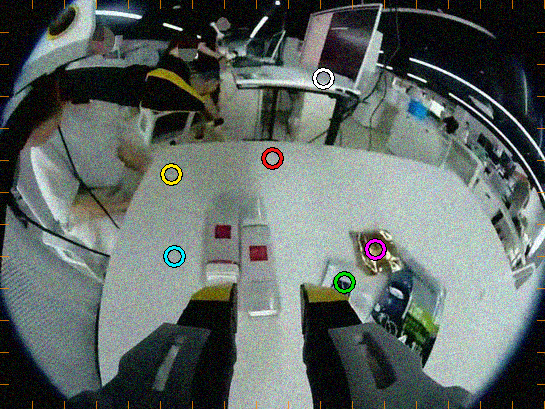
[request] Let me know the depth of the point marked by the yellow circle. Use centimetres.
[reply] 25.2 centimetres
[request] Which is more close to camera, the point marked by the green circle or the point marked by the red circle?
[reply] the point marked by the green circle
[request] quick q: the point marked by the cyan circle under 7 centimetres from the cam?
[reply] no
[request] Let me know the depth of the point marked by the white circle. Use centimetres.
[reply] 31.7 centimetres
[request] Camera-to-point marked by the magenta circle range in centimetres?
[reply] 19.0 centimetres
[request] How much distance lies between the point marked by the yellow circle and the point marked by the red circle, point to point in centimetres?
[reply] 17.2 centimetres
